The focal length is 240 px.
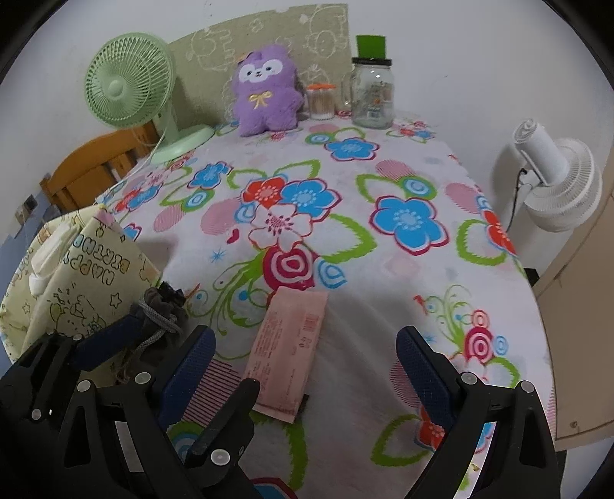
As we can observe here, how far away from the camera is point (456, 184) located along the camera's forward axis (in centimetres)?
25.1

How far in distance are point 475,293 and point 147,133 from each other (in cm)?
78.8

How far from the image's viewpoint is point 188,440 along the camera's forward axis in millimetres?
112

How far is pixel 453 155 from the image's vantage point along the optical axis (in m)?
0.303

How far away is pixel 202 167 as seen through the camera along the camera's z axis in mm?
350

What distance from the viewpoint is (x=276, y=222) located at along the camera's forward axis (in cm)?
22.9

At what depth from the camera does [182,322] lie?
166 millimetres

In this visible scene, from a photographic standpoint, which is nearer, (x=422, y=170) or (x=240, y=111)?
(x=422, y=170)

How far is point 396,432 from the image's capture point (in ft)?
0.355

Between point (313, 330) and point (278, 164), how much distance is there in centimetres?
24.8

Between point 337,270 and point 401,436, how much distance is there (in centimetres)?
13.4

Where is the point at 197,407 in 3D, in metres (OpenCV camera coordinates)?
(-0.075, 0.100, 0.130)

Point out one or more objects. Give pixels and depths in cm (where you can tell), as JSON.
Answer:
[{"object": "purple plush toy", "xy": [265, 91], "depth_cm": 35.4}, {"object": "flat pink packet", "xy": [290, 352], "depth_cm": 14.4}, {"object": "white fan", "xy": [556, 180]}, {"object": "wooden chair", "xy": [96, 168]}, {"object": "small toothpick jar", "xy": [322, 101], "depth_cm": 39.8}, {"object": "glass mug jar", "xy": [373, 91]}]

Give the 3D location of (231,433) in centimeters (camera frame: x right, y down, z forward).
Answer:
(-2.9, 6.8, 7.4)

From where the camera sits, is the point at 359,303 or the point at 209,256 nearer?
the point at 359,303

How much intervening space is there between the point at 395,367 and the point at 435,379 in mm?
70

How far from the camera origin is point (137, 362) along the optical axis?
12.5cm

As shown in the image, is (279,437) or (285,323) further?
(285,323)
